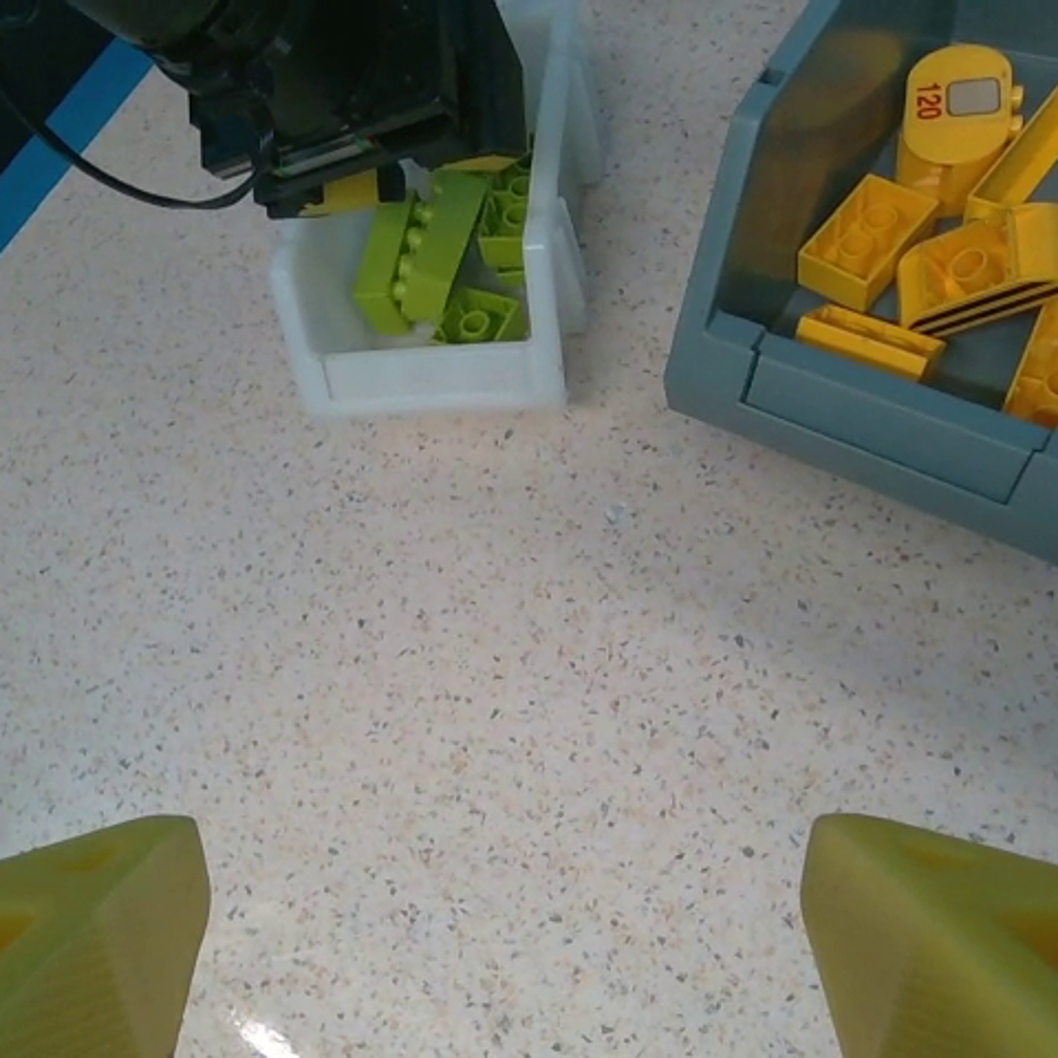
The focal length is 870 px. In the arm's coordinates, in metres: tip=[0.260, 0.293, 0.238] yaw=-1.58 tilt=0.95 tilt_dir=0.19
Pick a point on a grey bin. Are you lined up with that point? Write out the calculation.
Grey bin: at (1056, 494)
Spot straight below the gripper: (690, 927)
Error right in the image ~ 0.127 m
Error up in the image ~ 0.115 m
Image right, in the arm's axes = (cos(yaw), sin(yaw)) = (cos(-1.58), sin(-1.58)) = (-0.009, -1.000)
Image up, in the arm's axes = (-sin(yaw), cos(yaw)) = (1.000, -0.009)
Move = error right * image right + error up * image up = 0.127 * (-0.009, -1.000) + 0.115 * (1.000, -0.009) = (0.114, -0.128) m
Target = tip + move = (0.260, 0.293) + (0.114, -0.128) = (0.374, 0.165) m
Distance to move = sqrt(0.114**2 + (-0.128)**2) = 0.171 m
Lined up (within 0.02 m)? 0.171 >= 0.02, so no
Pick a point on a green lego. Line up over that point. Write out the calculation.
Green lego: at (474, 318)
Spot straight below the gripper: (690, 927)
Error right in the image ~ -0.064 m
Error up in the image ~ 0.250 m
Image right, in the arm's axes = (cos(yaw), sin(yaw)) = (cos(-1.58), sin(-1.58)) = (-0.009, -1.000)
Image up, in the arm's axes = (-sin(yaw), cos(yaw)) = (1.000, -0.009)
Move = error right * image right + error up * image up = -0.064 * (-0.009, -1.000) + 0.250 * (1.000, -0.009) = (0.251, 0.062) m
Target = tip + move = (0.260, 0.293) + (0.251, 0.062) = (0.511, 0.355) m
Distance to move = sqrt(0.251**2 + 0.062**2) = 0.259 m
Already lined up (within 0.02 m)? 0.259 >= 0.02, so no
